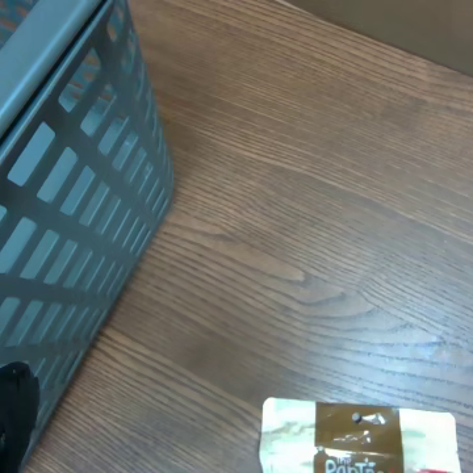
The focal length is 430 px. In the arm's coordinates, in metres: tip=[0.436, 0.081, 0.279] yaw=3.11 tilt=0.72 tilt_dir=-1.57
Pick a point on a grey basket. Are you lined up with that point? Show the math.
Grey basket: at (36, 197)
Spot straight below the gripper: (265, 363)
Error right in the picture ≈ -0.096 m
Error up in the picture ≈ 0.070 m
Picture right, in the arm's axes = (cos(yaw), sin(yaw)) = (cos(3.11), sin(3.11)) = (-1.000, 0.032)
Picture up, in the arm's axes = (-sin(yaw), cos(yaw)) = (-0.032, -1.000)
Move = error right × picture right + error up × picture up = -0.096 × (-1.000, 0.032) + 0.070 × (-0.032, -1.000) = (0.094, -0.073) m
Target = tip + move = (0.436, 0.081) + (0.094, -0.073) = (0.530, 0.008) m
Length of the move = √(0.094² + (-0.073)²) = 0.119 m
Lined up (within 0.02 m)? 0.119 ≥ 0.02, so no
